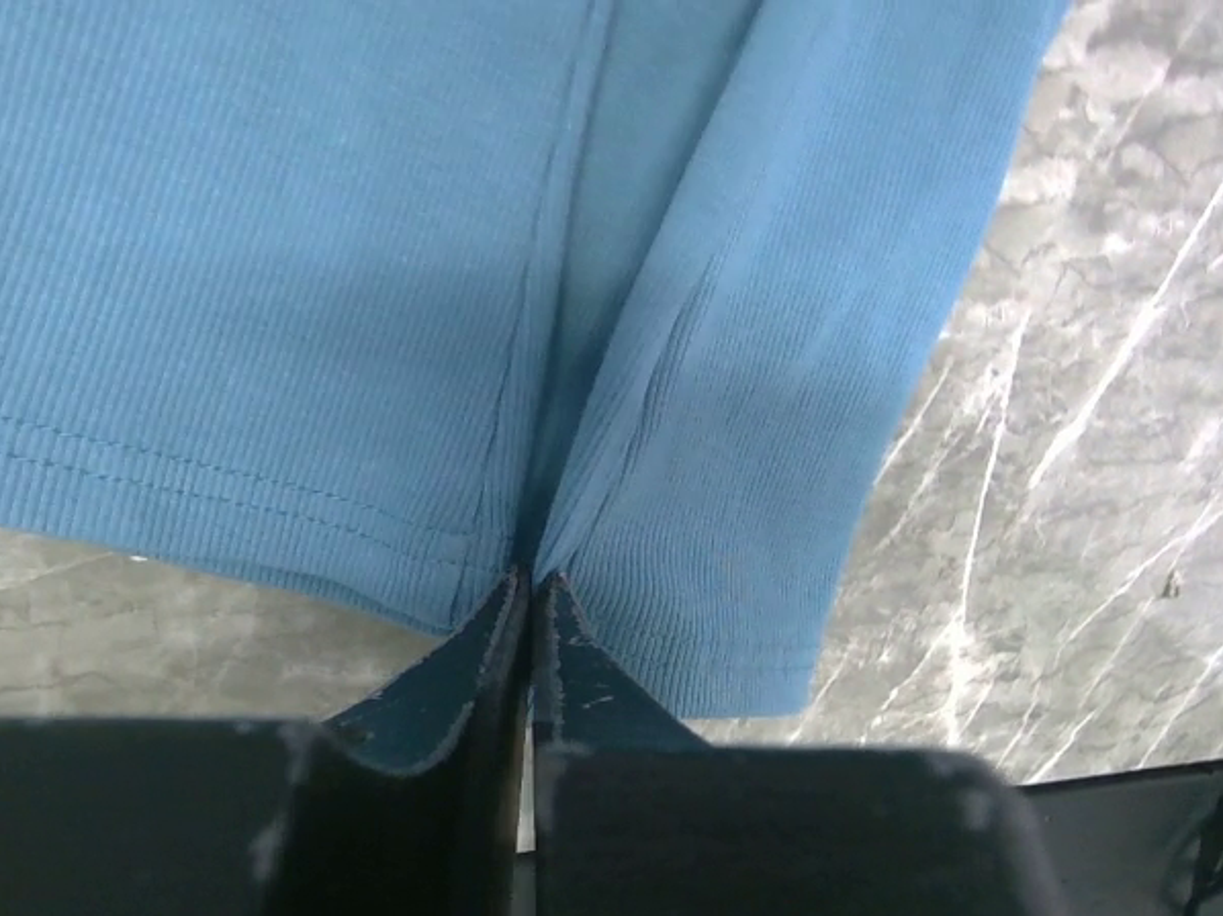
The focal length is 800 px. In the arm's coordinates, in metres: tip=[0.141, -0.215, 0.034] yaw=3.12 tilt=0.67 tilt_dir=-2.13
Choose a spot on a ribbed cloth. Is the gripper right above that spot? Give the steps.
Ribbed cloth: pixel (350, 301)
Going straight down, the gripper lands at: (505, 555)
Gap right in the picture ≈ -0.027 m
Gap up in the picture ≈ 0.051 m
Picture right, in the arm's axes = (cos(yaw), sin(yaw)) = (cos(3.12), sin(3.12)) = (-1.000, 0.022)
Picture up, in the arm's axes = (-sin(yaw), cos(yaw)) = (-0.022, -1.000)
Move = gap right * picture right + gap up * picture up = -0.027 * (-1.000, 0.022) + 0.051 * (-0.022, -1.000) = (0.026, -0.052) m
New position = tip + move = (0.141, -0.215) + (0.026, -0.052) = (0.167, -0.267) m
Length of the move = sqrt(0.026^2 + (-0.052)^2) = 0.058 m
Lined up (within 0.02 m)? 0.058 >= 0.02, so no
